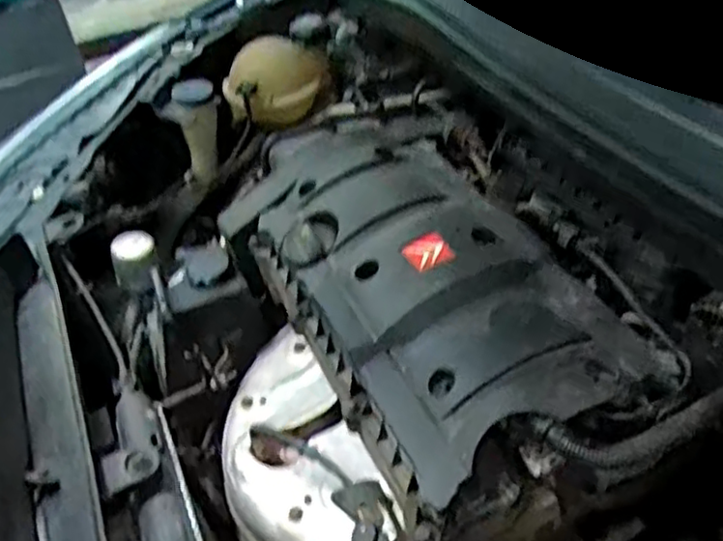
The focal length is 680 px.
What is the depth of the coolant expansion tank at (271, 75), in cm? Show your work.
Endpoints: (222, 83), (329, 83)
Physical span ≈ 15.8 cm
Span in pixels = 329 − 222 = 107 px
Distance from the camera = focal length × physical span / span in pixels = 680 × 15.8 / 107 = 100.4 cm
